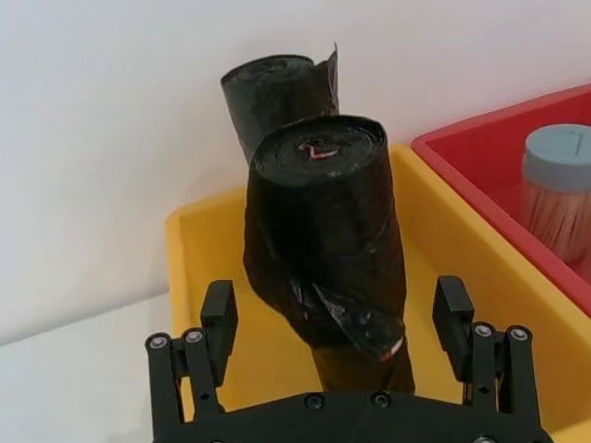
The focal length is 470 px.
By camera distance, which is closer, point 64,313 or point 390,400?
point 390,400

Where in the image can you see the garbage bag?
[321,235]

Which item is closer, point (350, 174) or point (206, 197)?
point (350, 174)

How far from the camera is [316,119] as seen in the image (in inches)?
7.23

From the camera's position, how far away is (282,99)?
23.4cm

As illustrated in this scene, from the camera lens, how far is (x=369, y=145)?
160mm

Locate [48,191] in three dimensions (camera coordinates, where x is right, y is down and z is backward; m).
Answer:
(-0.152, -0.018, -0.297)

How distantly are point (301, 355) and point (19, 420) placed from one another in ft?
0.583

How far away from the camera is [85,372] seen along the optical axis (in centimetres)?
31.4

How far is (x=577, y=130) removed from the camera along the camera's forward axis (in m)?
0.297

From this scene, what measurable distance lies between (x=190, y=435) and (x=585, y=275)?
0.972 ft

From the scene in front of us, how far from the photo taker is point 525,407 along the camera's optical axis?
123mm

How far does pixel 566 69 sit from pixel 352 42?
0.204 meters

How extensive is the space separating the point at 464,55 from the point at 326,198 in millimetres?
258

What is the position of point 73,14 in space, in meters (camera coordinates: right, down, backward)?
(-0.115, -0.107, -0.254)

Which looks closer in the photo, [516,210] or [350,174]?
[350,174]

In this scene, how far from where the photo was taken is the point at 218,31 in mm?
283

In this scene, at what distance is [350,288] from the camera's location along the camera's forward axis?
0.172 m
